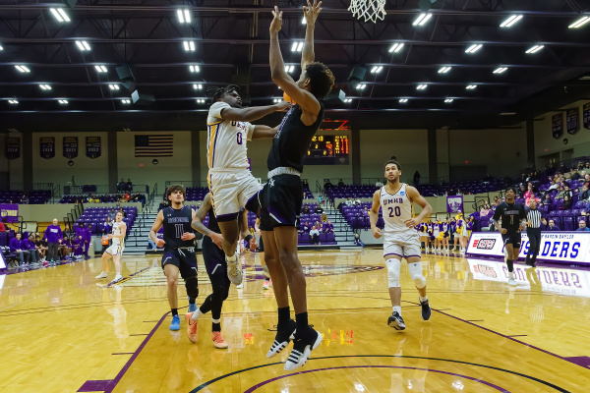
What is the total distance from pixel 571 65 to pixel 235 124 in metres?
22.1

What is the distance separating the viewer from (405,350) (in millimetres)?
4551

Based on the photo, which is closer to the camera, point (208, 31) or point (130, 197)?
point (208, 31)

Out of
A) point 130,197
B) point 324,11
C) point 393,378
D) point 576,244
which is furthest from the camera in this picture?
point 130,197

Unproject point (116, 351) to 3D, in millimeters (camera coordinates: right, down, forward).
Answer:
(-1775, 1540, 4758)

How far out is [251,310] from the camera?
7152 millimetres

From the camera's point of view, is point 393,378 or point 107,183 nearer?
point 393,378

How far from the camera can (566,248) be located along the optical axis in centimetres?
1336

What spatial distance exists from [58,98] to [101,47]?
5288 mm

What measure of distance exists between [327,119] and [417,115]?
605cm

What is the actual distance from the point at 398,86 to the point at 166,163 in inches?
675

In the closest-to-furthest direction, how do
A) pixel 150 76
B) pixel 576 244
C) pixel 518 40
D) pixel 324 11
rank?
pixel 576 244 → pixel 324 11 → pixel 518 40 → pixel 150 76

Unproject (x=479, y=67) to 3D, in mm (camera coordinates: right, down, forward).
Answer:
(8706, -6106, 22594)

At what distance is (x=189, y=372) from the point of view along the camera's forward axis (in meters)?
3.96

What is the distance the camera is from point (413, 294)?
8.57m

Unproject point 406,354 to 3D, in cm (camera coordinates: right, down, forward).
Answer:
(103, 145, 440)

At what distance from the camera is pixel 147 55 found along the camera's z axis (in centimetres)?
2223

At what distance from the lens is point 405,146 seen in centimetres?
3603

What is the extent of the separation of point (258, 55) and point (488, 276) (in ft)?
51.1

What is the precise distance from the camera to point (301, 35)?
20.0 metres

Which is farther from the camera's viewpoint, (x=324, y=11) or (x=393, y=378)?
(x=324, y=11)

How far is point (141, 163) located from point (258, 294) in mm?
27687

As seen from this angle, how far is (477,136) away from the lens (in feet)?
120
